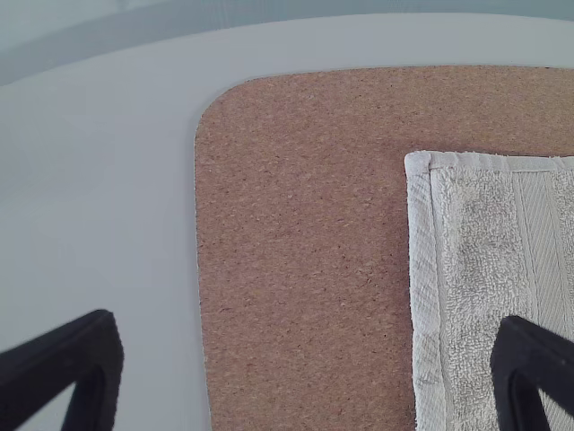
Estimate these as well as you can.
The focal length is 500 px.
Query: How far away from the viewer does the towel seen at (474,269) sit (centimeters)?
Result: around 22.5 cm
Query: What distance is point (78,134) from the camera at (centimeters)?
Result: around 26.0 cm
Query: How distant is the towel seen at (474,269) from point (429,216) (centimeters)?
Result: around 3.4 cm
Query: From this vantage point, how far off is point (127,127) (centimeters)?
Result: around 26.0 cm
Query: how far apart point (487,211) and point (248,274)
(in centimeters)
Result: around 12.1 cm
